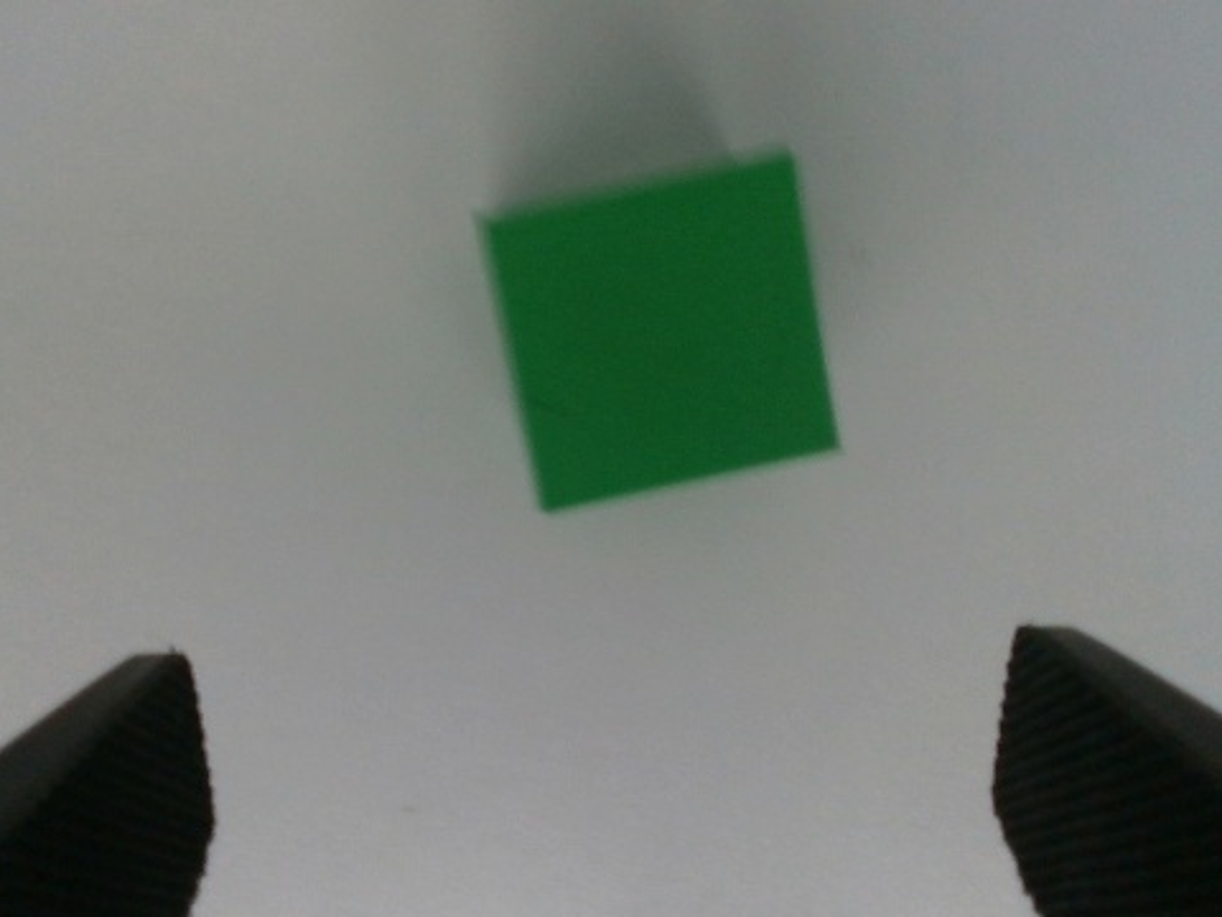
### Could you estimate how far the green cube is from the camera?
around 17.3 centimetres

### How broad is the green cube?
around 4.6 centimetres

